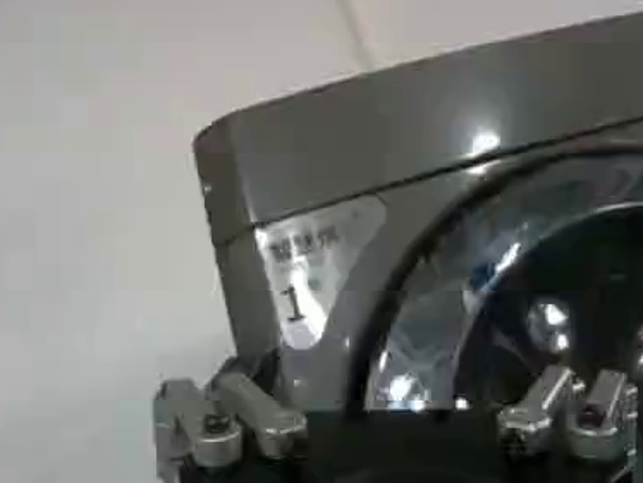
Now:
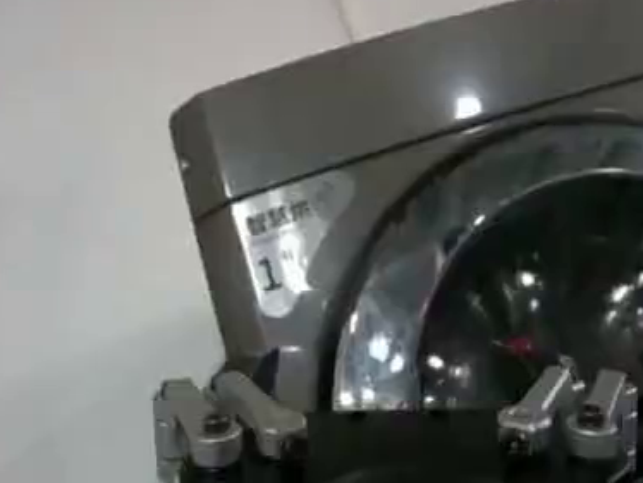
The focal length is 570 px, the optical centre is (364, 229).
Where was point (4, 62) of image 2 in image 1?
[24, 86]
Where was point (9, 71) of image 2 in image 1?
[29, 95]
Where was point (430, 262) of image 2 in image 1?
[464, 295]
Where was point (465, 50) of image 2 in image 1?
[497, 80]
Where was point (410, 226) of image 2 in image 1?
[442, 257]
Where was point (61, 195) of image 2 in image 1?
[74, 219]
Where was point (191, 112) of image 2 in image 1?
[215, 135]
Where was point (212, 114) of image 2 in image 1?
[237, 138]
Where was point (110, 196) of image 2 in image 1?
[124, 222]
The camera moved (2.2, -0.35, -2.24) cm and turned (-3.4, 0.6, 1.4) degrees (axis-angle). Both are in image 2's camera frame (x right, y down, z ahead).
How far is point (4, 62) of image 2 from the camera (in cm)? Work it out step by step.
Same point in image 1: (24, 86)
Lens distortion: small
Without the rotation = (24, 86) rotated by (3.4, -0.6, -1.4) degrees = (6, 57)
Disparity in y = 57 - 62 = -5 px, too small to triangulate
Depth by eye ≈ 140.3 cm
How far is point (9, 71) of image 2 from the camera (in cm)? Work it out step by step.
Same point in image 1: (29, 95)
Lens distortion: small
Without the rotation = (29, 95) rotated by (3.4, -0.6, -1.4) degrees = (12, 66)
Disparity in y = 66 - 71 = -5 px, too small to triangulate
Depth by eye ≈ 139.7 cm
